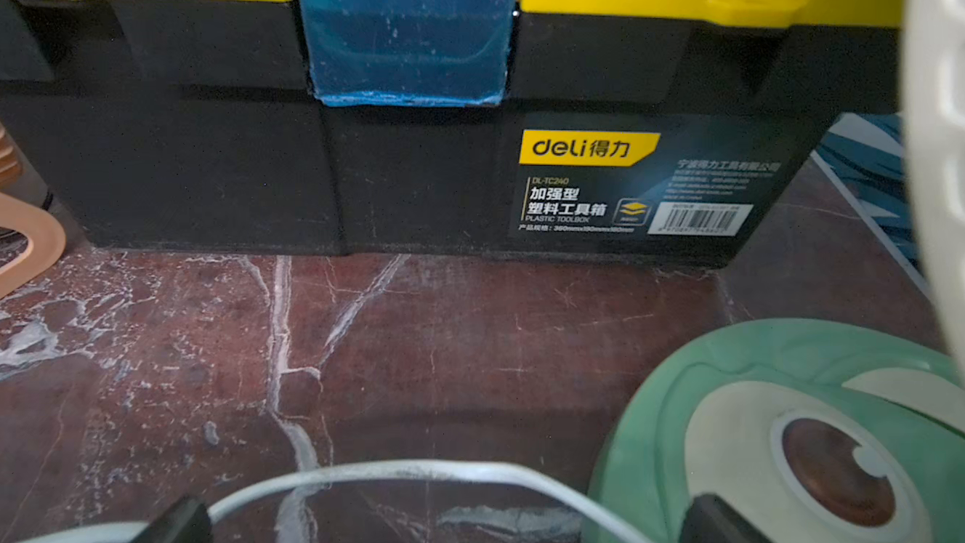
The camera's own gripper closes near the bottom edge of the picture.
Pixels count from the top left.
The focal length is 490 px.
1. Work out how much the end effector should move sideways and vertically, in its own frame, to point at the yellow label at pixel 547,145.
You'd move 1.5 in right and 1.3 in up.
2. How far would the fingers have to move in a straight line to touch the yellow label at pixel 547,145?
5.4 in away.
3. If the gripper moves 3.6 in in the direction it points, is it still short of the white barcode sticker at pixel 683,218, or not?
yes
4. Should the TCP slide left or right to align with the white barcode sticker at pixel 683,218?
Right, I think.
